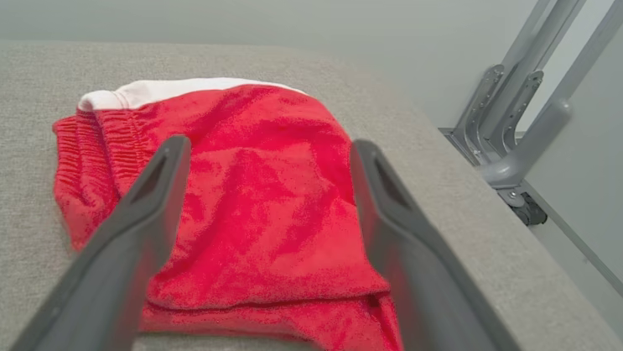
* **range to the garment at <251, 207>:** 17.0 cm
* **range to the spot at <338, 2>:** 63.2 cm
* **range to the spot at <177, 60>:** 31.4 cm
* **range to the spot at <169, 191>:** 8.4 cm
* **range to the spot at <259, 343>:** 16.9 cm
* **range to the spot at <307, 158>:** 20.2 cm
